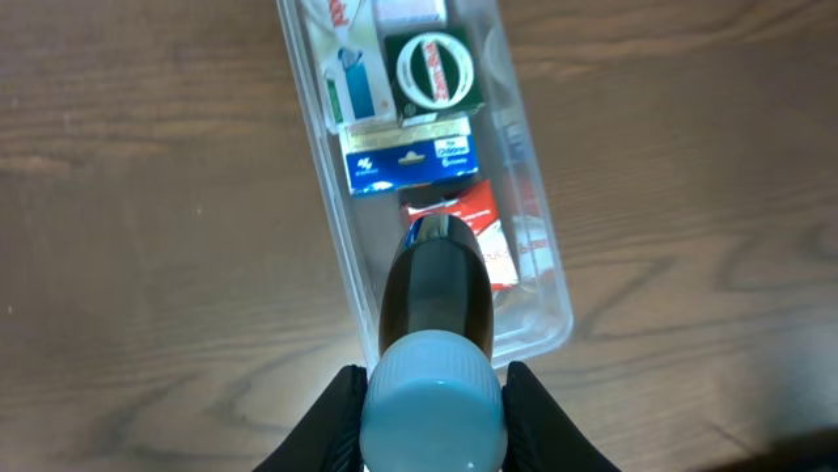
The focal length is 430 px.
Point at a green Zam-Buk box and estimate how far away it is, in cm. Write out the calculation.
Pixel: (432, 67)
Edges: (425, 31), (442, 116)
Size in pixels = √((442 − 425)² + (116 − 31)²) = 87 px
True size ≈ 6.2 cm
Distance from the camera = focal length × true size ÷ size in pixels = 430 × 6.2 ÷ 87 = 30.6 cm
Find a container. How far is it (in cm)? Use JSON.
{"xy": [368, 222], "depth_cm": 35.5}
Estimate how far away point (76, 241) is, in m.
0.33
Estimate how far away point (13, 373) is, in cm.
32.7
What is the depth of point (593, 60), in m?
0.38
